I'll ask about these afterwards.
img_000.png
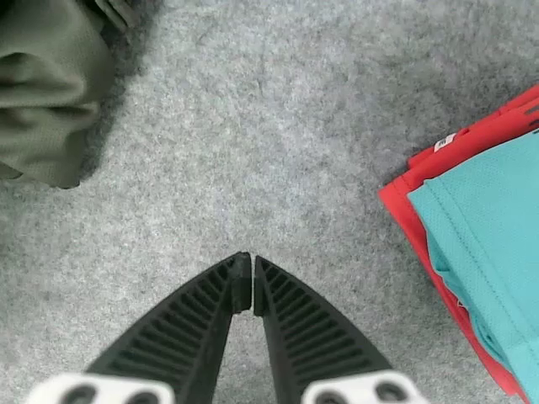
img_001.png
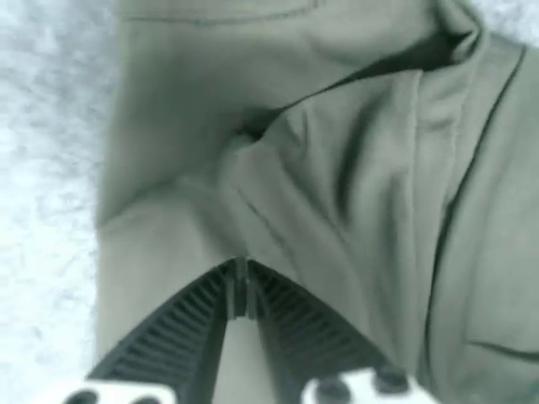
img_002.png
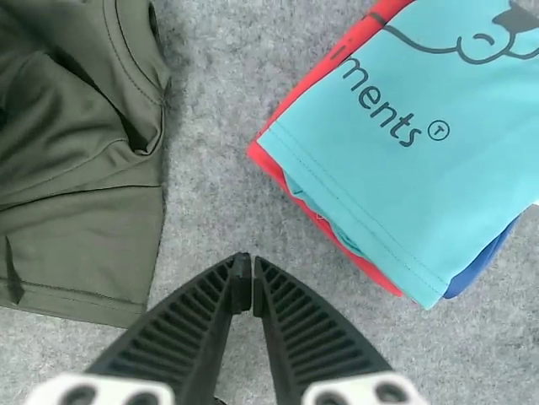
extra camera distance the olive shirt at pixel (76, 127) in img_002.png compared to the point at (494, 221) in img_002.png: 0.034 metres.
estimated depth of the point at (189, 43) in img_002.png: 0.257 metres.
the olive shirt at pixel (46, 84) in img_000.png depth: 0.190 metres.
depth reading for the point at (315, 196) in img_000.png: 0.225 metres.
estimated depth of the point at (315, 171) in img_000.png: 0.222 metres.
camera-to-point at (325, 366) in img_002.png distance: 0.085 metres.
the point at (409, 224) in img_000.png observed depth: 0.195 metres.
